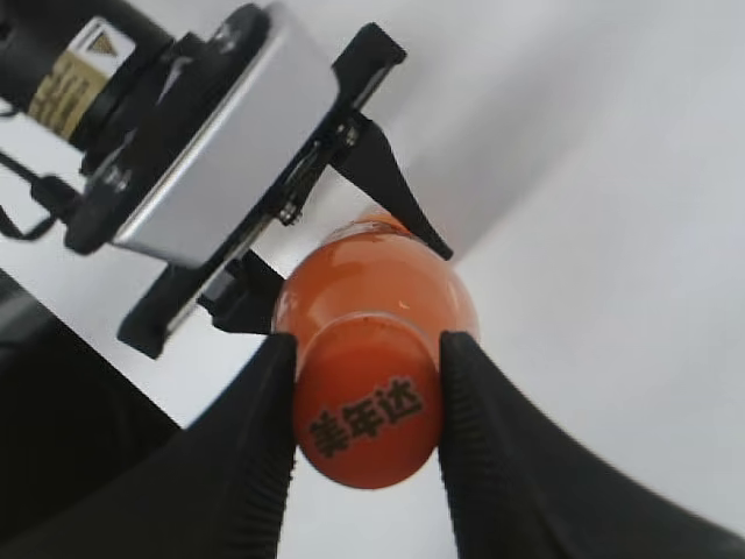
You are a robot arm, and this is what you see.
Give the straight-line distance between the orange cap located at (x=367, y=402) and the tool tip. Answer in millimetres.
14 mm
